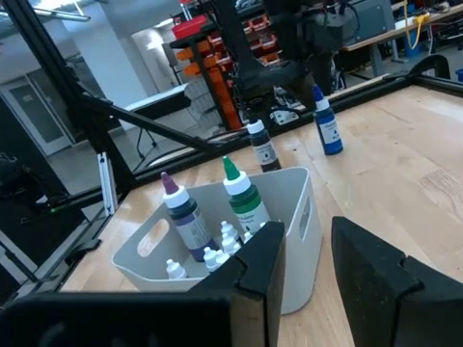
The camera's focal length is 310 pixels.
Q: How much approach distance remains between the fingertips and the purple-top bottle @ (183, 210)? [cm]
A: Approximately 22.5 centimeters
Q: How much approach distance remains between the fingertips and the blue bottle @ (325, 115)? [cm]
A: Approximately 41.8 centimeters
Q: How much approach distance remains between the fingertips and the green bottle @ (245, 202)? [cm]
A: Approximately 20.6 centimeters
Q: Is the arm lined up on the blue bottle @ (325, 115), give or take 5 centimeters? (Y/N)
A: N
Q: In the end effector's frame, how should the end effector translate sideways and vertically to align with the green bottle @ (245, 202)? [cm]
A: Left: 4.6 centimeters, then down: 8.9 centimeters
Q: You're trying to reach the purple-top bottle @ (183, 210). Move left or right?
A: Left
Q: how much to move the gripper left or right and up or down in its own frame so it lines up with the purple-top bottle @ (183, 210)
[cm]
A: Left: 11.9 centimeters, then down: 10.9 centimeters
